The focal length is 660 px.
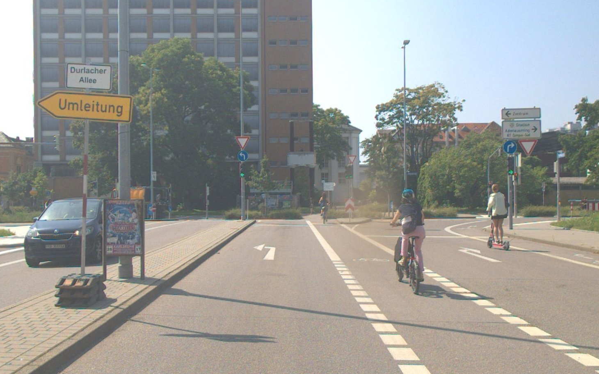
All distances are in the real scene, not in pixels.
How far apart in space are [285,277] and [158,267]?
8.06 ft

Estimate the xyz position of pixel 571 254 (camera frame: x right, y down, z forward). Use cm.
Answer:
(761, 179, 1861)

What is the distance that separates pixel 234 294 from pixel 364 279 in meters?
3.04

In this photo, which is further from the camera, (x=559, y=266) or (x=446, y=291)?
(x=559, y=266)

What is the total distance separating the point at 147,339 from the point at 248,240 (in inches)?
592

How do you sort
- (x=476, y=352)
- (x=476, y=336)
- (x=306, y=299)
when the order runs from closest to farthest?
(x=476, y=352) < (x=476, y=336) < (x=306, y=299)

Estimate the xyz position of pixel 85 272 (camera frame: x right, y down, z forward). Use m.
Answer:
(-4.21, 1.60, 12.99)

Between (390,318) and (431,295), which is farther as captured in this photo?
(431,295)

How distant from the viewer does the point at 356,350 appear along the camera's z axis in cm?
676

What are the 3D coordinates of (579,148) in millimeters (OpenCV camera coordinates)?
(32037, -4215, 76212)

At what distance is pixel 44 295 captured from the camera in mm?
8955

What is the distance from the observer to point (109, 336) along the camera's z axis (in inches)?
280

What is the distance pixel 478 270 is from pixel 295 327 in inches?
288

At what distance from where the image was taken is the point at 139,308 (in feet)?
28.4

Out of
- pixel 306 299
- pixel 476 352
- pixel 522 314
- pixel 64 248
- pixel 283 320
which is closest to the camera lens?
pixel 476 352

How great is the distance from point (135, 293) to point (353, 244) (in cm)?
1242

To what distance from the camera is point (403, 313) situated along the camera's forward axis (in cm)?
892

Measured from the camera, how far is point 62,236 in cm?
1479

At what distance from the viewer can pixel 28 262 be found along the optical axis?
51.7ft

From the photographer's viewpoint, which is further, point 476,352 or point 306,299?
point 306,299

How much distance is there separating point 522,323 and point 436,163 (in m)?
63.2

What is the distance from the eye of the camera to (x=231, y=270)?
1339cm

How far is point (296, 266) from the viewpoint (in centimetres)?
1443
